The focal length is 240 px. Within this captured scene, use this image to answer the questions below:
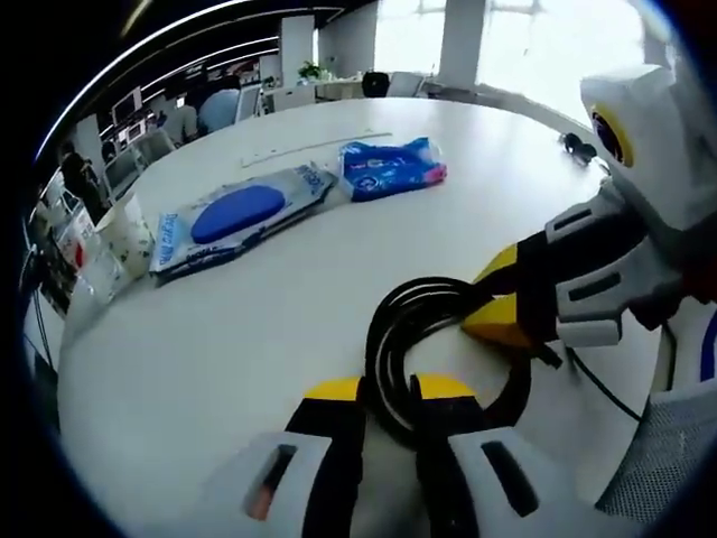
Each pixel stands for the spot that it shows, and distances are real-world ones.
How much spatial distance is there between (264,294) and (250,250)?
5.7 cm

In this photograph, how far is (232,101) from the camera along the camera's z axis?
1.182m

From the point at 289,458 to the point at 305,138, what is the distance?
497 mm

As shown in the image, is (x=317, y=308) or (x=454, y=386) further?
(x=317, y=308)

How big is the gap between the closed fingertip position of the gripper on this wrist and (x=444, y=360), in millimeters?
42

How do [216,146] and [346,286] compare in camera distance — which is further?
[216,146]

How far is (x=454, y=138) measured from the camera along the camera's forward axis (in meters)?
0.432

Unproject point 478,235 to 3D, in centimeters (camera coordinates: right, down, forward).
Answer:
(9.4, -3.9, 21.3)

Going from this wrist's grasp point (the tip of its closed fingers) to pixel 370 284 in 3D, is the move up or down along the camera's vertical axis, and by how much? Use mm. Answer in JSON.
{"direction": "up", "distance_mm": 45}

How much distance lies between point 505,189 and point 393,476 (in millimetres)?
344

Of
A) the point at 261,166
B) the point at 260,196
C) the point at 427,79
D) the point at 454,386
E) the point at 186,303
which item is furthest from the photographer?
the point at 427,79

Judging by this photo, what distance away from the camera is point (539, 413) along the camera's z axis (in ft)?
0.353

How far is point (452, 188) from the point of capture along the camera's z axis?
272mm

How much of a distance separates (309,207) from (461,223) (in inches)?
5.88

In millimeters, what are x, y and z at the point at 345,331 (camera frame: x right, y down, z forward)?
(-22, 35, 146)

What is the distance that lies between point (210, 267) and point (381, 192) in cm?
18.9

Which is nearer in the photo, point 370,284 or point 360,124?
point 370,284

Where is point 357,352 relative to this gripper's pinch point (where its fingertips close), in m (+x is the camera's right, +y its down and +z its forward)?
(-0.011, -0.004, 0.013)

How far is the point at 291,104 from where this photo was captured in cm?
223.6

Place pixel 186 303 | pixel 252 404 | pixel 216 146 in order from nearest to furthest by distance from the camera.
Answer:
pixel 252 404 < pixel 186 303 < pixel 216 146

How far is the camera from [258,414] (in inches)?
4.20

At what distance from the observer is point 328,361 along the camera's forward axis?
13.3 centimetres

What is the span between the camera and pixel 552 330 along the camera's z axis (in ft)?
0.285

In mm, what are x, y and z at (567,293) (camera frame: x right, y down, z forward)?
(84, 8, 83)

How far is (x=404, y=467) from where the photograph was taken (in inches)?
3.67

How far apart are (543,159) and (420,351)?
0.593m

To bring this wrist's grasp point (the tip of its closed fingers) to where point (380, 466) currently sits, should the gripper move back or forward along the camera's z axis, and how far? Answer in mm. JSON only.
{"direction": "back", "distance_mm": 31}
